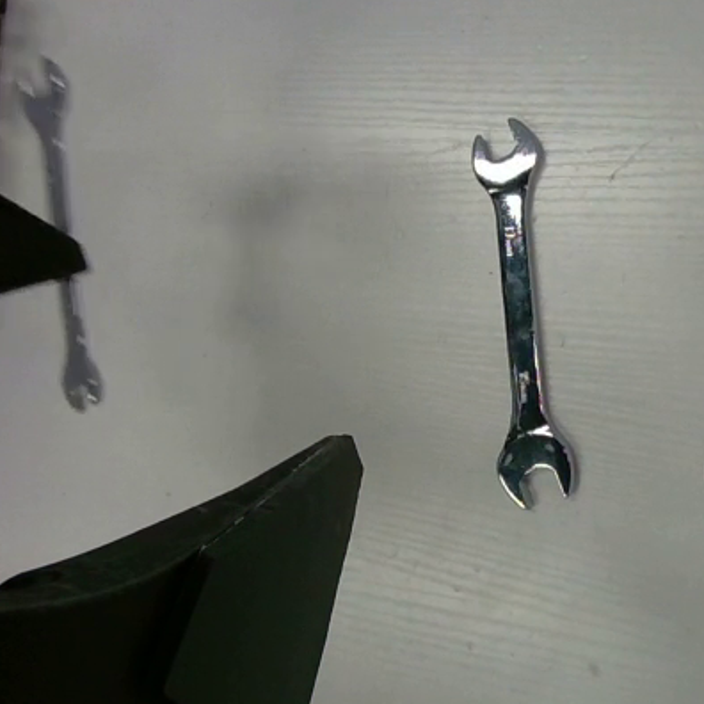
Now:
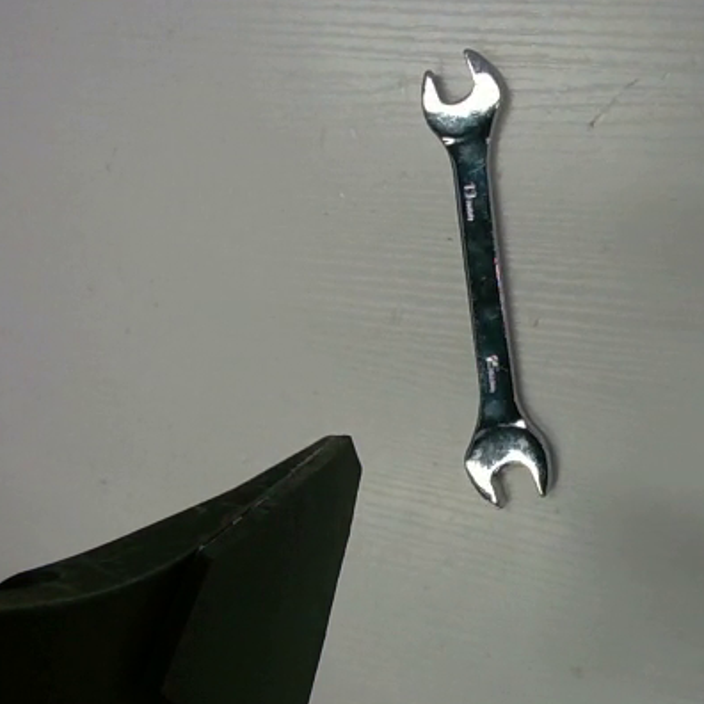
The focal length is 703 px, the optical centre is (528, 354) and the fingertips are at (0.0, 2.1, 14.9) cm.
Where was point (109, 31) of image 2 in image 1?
[215, 108]
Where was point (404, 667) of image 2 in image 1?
[433, 669]
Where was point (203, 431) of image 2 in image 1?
[265, 444]
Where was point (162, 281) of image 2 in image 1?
[241, 311]
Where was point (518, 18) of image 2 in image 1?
[553, 95]
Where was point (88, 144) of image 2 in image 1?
[189, 198]
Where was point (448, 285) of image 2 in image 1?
[487, 311]
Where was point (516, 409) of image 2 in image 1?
[543, 419]
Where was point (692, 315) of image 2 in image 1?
[698, 334]
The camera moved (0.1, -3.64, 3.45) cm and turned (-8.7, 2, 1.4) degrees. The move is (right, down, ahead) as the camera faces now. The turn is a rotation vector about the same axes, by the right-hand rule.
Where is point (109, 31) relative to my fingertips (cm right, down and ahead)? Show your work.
In image 1: (215, 108)
Lens distortion: small
With the camera's turn undone = (215, 108) rotated by (8.7, -2, -1.4) degrees = (154, -16)
Parallax in y = -16 − 31 = -47 px
Pixels from centre = -16 − 354 = -370 px
Depth = (focal length × move down − pixels from centre × move ahead) ÷ parallax = (703 × (-3.64) − (-370) × 3.45) ÷ (-47) = (-2558.92 − (-1276.5)) ÷ (-47) = -1282.42 ÷ (-47) = 27.3 cm
Right of the camera ≈ -16.6 cm
Down from the camera ≈ -12.7 cm
Offset = (right, down, depth) − fingertips = (-16.6, -12.7, 27.3) − (0.0, 2.1, 14.9) = (-16.6, -14.8, 12.4) cm
Between the fingers? no
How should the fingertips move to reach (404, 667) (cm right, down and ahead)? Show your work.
In image 1: (433, 669)
Lens distortion: small
With the camera's turn undone = (433, 669) rotated by (8.7, -2, -1.4) degrees = (420, 552)
Parallax in y = 552 − 667 = -115 px
Pixels from centre = 552 − 354 = 198 px
Depth = (focal length × move down − pixels from centre × move ahead) ÷ parallax = (703 × (-3.64) − 198 × 3.45) ÷ (-115) = (-2558.92 − 683.1) ÷ (-115) = -3242.02 ÷ (-115) = 28.2 cm
Right of the camera = (x − centre x) × depth ÷ focal length = (404 − 528) × 28.2 ÷ 703 = -5.0 cm
Down from the camera = (y − centre y) × depth ÷ focal length = (667 − 354) × 28.2 ÷ 703 = 12.6 cm
Offset = (right, down, depth) − fingertips = (-5.0, 12.6, 28.2) − (0.0, 2.1, 14.9) = (-5.0, 10.5, 13.3) cm
Between the fingers? no
